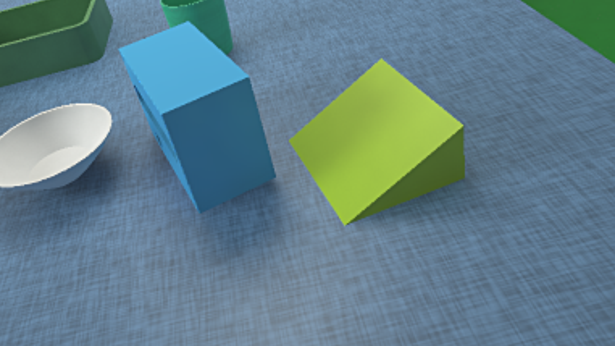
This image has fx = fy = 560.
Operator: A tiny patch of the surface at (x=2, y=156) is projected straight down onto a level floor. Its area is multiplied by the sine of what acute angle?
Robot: 42°
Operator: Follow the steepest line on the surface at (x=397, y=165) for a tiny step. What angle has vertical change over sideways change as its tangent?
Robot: 26°
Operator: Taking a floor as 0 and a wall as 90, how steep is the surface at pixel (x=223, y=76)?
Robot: 1°
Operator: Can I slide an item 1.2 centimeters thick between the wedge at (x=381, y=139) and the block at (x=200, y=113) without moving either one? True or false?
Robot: true
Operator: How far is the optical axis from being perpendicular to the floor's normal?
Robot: 39°
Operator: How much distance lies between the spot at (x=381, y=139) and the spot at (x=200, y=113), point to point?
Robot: 9.9 centimeters
